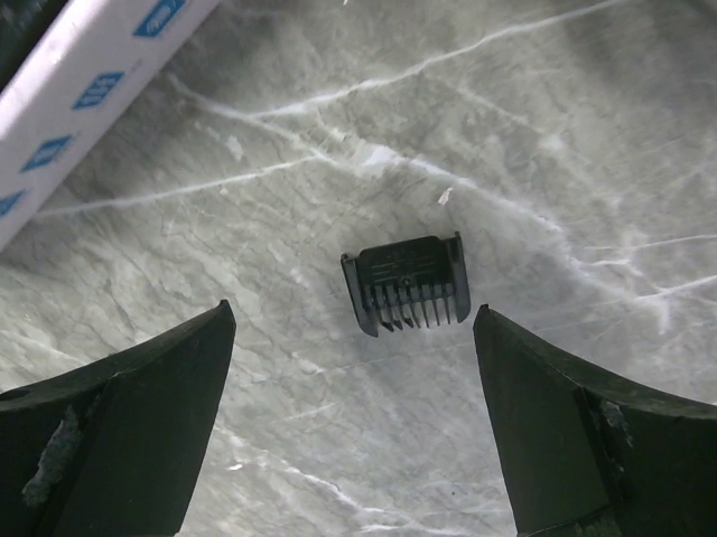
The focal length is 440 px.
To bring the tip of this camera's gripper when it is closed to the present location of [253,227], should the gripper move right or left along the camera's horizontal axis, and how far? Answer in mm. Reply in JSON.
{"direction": "left", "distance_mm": 42}

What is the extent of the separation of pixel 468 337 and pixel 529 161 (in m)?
0.082

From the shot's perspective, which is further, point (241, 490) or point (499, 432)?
point (241, 490)

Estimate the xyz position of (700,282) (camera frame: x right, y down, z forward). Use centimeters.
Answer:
(14.3, 0.7, 18.6)

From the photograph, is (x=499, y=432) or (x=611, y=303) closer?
(x=499, y=432)

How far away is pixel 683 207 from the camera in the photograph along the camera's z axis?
173 millimetres

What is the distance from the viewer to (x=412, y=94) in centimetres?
16.1

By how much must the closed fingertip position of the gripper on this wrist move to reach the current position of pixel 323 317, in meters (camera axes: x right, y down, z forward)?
(-0.015, 0.005, 0.052)

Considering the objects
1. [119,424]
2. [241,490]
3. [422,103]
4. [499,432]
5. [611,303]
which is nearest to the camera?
[119,424]

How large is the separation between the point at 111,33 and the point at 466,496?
0.262 meters

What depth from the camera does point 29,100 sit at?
0.357 ft

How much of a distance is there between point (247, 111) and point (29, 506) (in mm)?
137

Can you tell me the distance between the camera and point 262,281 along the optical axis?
0.640 ft

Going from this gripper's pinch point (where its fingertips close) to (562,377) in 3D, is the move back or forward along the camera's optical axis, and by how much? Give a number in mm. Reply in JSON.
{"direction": "back", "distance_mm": 62}

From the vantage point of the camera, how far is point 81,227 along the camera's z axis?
18.8 centimetres

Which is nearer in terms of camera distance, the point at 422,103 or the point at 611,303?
the point at 422,103

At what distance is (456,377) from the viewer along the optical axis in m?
0.213

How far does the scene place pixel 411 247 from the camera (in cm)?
17.7

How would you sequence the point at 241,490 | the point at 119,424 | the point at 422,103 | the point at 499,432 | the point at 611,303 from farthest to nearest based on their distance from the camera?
1. the point at 241,490
2. the point at 611,303
3. the point at 422,103
4. the point at 499,432
5. the point at 119,424

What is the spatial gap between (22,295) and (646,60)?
0.277 m

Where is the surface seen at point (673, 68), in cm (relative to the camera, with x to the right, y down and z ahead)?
(10.8, -6.9, 15.3)

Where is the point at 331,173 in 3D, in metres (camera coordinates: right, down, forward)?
(-0.014, -0.036, 0.174)

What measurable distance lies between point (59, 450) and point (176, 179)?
130 millimetres

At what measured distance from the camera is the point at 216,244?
0.188 meters

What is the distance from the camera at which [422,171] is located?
0.172 m

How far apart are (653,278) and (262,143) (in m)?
0.172

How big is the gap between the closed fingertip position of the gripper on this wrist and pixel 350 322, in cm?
5.3
